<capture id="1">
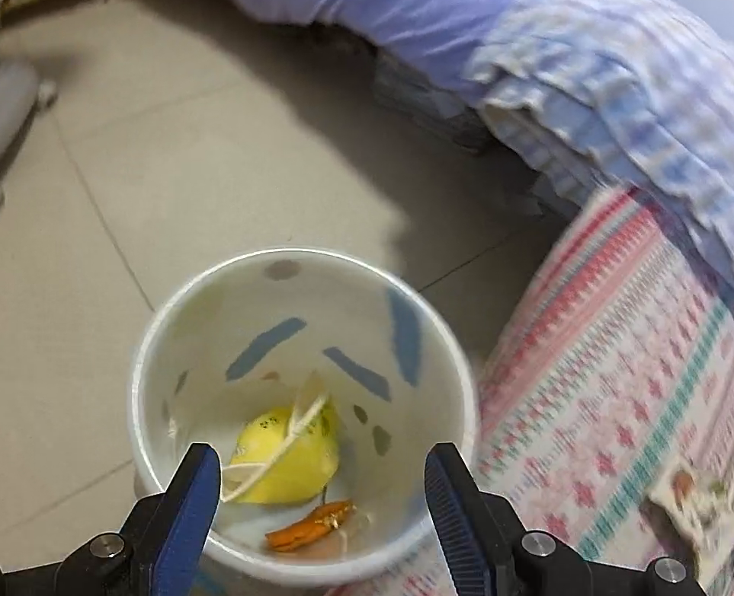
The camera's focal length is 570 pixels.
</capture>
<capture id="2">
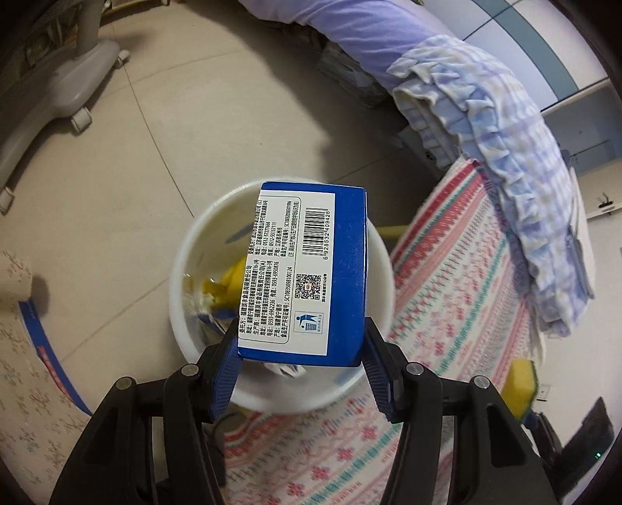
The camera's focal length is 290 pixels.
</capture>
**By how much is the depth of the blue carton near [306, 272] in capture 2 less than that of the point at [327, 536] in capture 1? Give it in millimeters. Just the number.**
258

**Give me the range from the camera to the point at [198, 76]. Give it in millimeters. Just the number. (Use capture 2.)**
513

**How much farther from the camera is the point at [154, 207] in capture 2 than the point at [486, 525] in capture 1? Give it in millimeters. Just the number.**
368

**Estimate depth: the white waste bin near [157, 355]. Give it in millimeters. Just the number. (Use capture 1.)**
237

